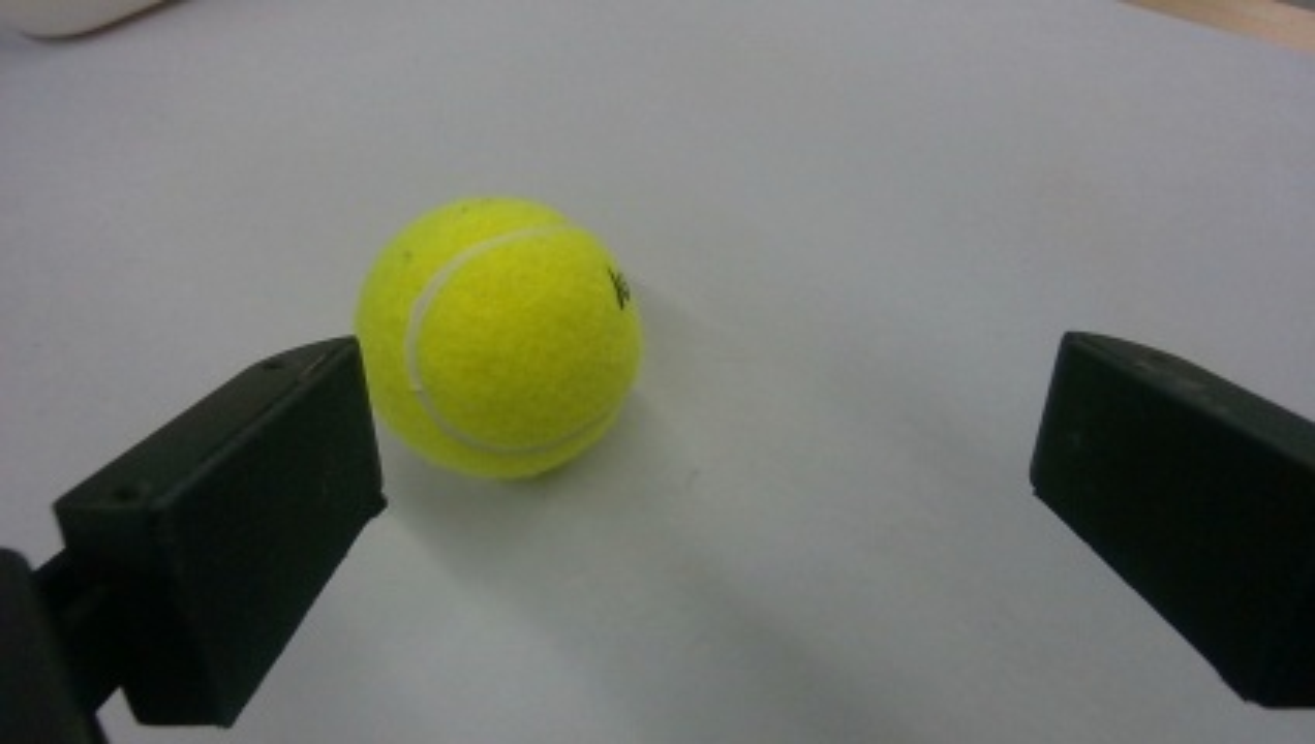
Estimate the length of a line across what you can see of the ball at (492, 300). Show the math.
Real span ≈ 6.3 cm
Edge pixels: (471, 201), (531, 477)
Span in pixels = √((531 − 471)² + (477 − 201)²) = 282 px
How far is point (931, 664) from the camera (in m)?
0.150
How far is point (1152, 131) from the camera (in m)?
0.265
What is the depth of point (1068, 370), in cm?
8.5
